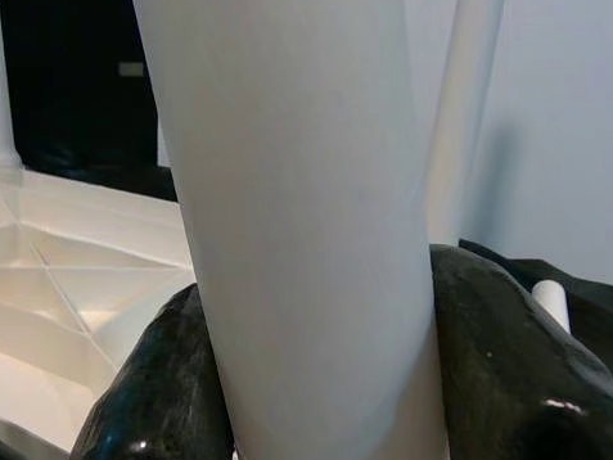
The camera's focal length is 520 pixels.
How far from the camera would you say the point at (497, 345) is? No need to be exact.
Estimated at 6 cm.
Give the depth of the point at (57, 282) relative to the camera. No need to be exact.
About 42 cm from the camera.
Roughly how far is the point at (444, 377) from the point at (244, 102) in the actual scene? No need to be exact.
About 5 cm.
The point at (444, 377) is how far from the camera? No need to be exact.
Somewhere near 7 cm.
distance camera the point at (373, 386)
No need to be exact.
Looks like 7 cm.
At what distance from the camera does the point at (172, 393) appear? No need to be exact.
The depth is 6 cm.
